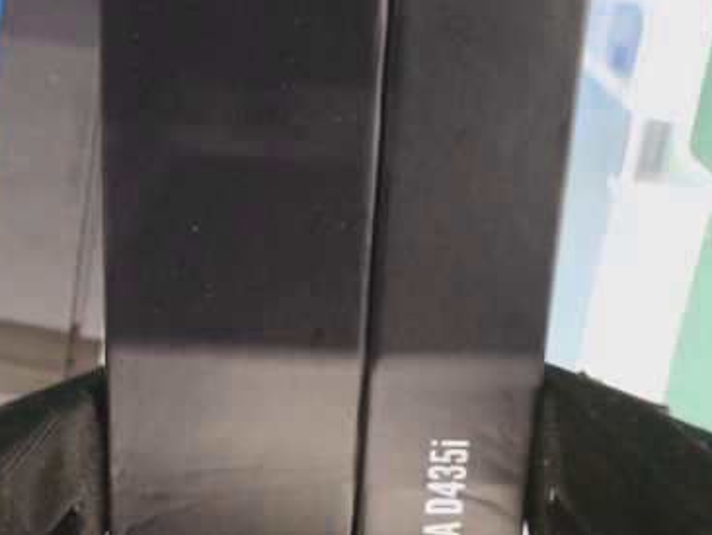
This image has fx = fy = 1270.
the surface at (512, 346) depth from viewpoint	14.0 centimeters
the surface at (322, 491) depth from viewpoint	14.6 centimeters
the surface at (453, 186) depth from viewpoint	13.3 centimeters
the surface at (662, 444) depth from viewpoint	11.9 centimeters
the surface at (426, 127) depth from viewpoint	13.0 centimeters
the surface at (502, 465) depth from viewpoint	14.5 centimeters
